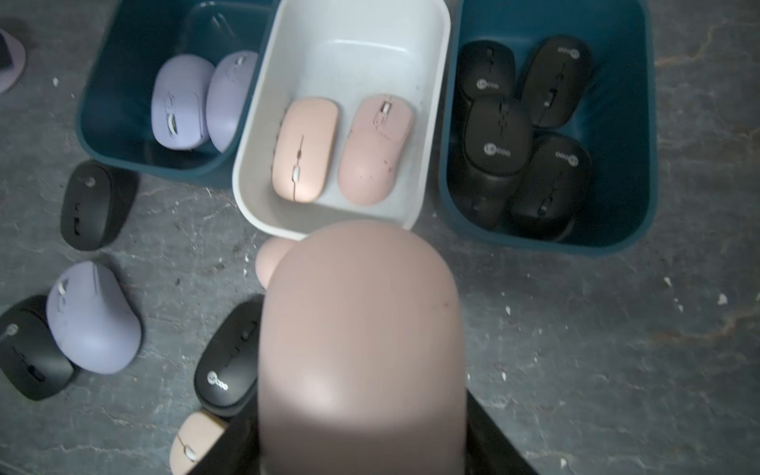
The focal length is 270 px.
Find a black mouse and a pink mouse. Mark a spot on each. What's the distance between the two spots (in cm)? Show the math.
Black mouse: at (558, 75), depth ≈ 26.0 cm
Pink mouse: at (384, 117), depth ≈ 25.8 cm
Gap across the image ≈ 17.5 cm
Depth gap = 26.0 − 25.8 = 0.2 cm
Total distance = √(gap across the image² + depth gap²) = √(17.5² + 0.2²) = 17.5 cm
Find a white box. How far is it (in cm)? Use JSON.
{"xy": [346, 50], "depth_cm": 30.0}
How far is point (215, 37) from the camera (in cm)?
32.1
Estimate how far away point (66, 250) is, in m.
0.29
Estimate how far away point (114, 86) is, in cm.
26.7
